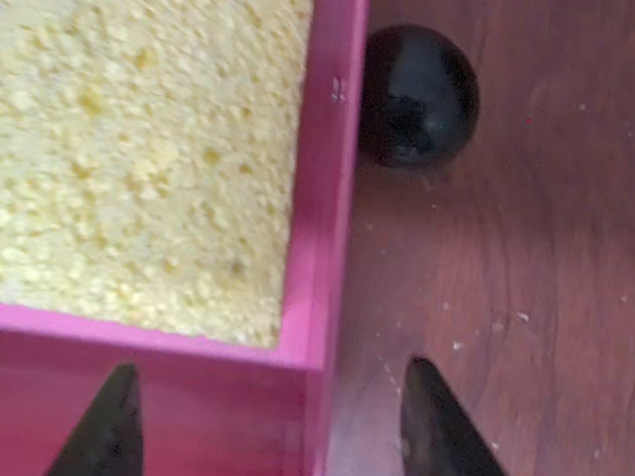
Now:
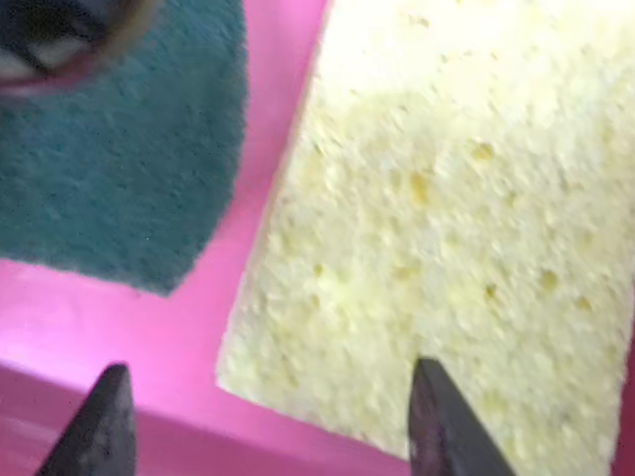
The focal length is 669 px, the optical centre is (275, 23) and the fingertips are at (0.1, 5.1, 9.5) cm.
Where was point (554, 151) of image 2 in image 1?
[209, 42]
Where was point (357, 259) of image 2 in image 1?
[44, 168]
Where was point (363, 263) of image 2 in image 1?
[50, 170]
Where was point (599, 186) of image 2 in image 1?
[252, 65]
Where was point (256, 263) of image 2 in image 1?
out of view
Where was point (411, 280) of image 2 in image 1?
[92, 177]
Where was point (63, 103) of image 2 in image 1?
out of view
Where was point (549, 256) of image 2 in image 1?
[210, 134]
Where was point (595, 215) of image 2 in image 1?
[250, 91]
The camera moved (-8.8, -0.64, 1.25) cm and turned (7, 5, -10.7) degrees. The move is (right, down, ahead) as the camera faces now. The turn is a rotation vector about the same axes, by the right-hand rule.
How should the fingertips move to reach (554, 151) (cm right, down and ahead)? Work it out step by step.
Same point in image 1: (209, 42)
Lens distortion: small
With the camera's turn undone = (209, 42) rotated by (-7, -5, 10.7) degrees = (139, 106)
Shift in x = 139 - 554 = -415 px
Pixels from centre = 139 - 275 = -136 px
Depth = (focal length * move right - pixels from centre * move ahead) / shift = (669 * (-8.8) - (-136) * 1.25) / (-415) = (-5887.2 - (-170)) / (-415) = -5717.2 / (-415) = 13.8 cm
Right of the camera = (x - centre x) * depth / focal length = (554 - 275) * 13.8 / 669 = 5.8 cm
Down from the camera = (y - centre y) * depth / focal length = (151 - 23) * 13.8 / 669 = 2.6 cm
From the fingertips = (right, down, depth) - fingertips = (5.8, 2.6, 13.8) - (0.1, 5.1, 9.5) = (5.7, -2.5, 4.3) cm
Between the fingers? no
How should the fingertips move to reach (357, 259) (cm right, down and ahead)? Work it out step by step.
Same point in image 1: (44, 168)
Lens distortion: small
With the camera's turn undone = (44, 168) rotated by (-7, -5, 10.7) degrees = (-65, 208)
Shift in x = -65 - 357 = -422 px
Pixels from centre = -65 - 275 = -340 px
Depth = (focal length * move right - pixels from centre * move ahead) / shift = (669 * (-8.8) - (-340) * 1.25) / (-422) = (-5887.2 - (-425)) / (-422) = -5462.2 / (-422) = 12.9 cm
Right of the camera: about 1.6 cm
Down from the camera: about 4.2 cm
From the fingertips = (right, down, depth) - fingertips = (1.6, 4.2, 12.9) - (0.1, 5.1, 9.5) = (1.5, -0.9, 3.4) cm
Between the fingers? no
